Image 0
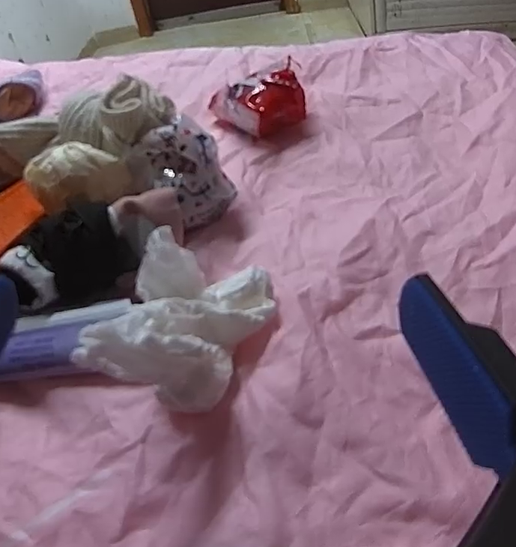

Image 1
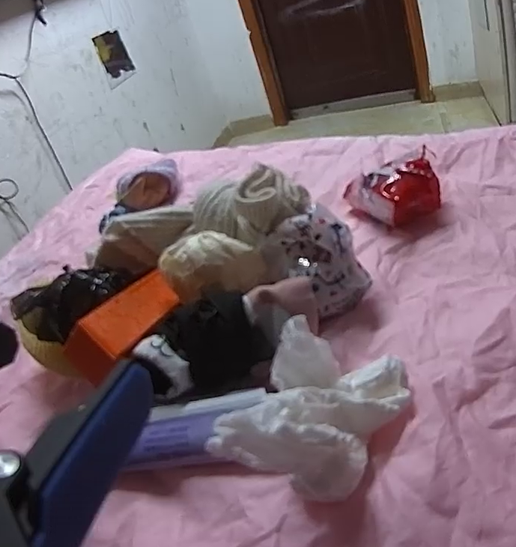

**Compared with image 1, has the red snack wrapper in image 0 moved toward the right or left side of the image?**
Left

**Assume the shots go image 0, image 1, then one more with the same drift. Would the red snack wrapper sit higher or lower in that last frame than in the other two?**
Lower

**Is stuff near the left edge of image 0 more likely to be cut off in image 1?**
No

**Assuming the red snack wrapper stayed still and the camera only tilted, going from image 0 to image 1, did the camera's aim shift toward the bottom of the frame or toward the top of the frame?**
Toward the top of the frame

